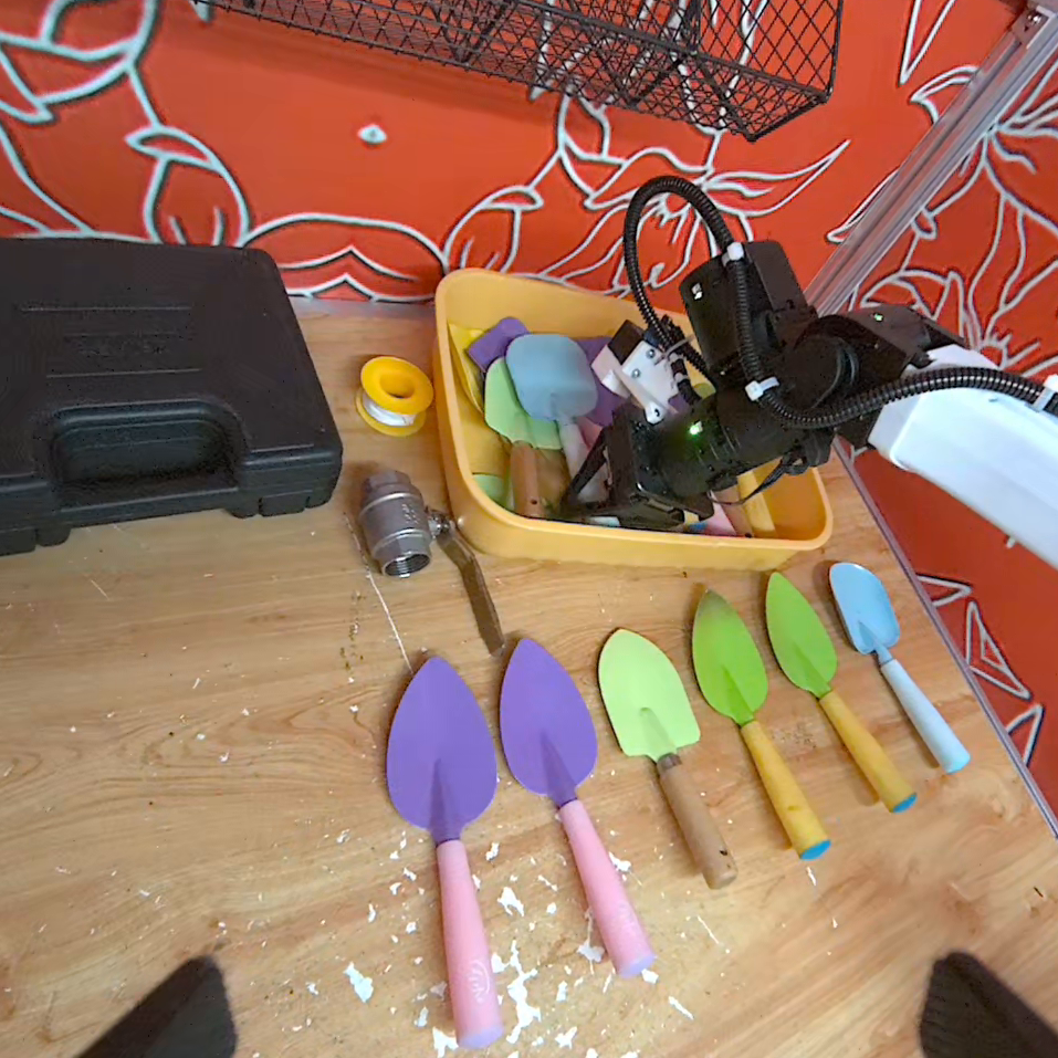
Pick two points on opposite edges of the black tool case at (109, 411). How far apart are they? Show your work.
Actual span ≈ 18.7 cm
Edge pixels: (90, 240), (122, 520)
Span in pixels = √((122 - 90)² + (520 - 240)²) = 282 px
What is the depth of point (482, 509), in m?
0.519
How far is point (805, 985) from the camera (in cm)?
51.5
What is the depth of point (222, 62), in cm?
48.9
